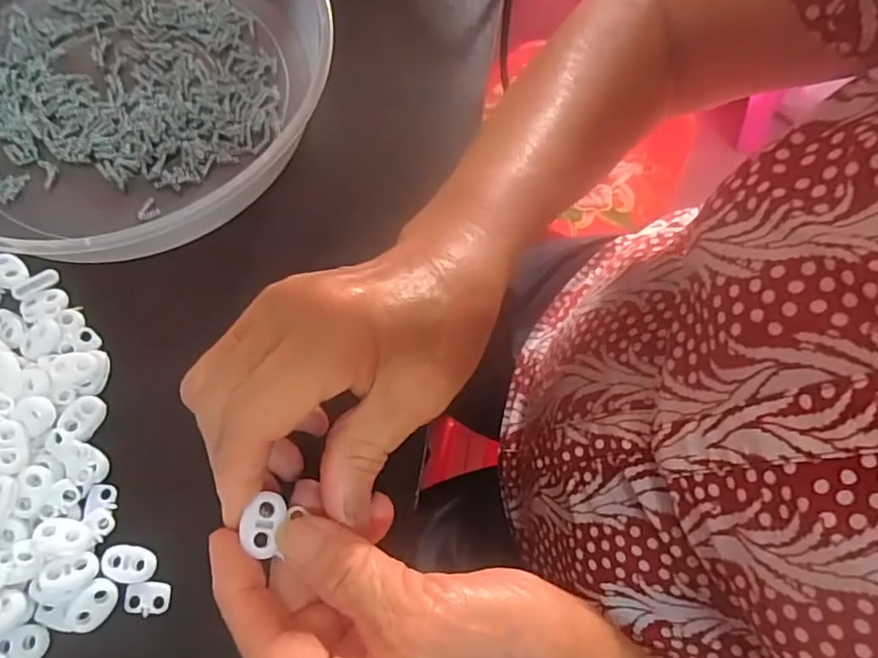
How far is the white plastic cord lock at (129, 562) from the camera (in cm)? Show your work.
Opposite edges: (100, 564), (157, 564)
Real size ≈ 2.4 cm
Apparent size = 157 − 100 = 57 px
Focal length ≈ 600 px
Distance from the camera = focal length × real size / apparent size = 600 × 2.4 / 57 = 25.3 cm
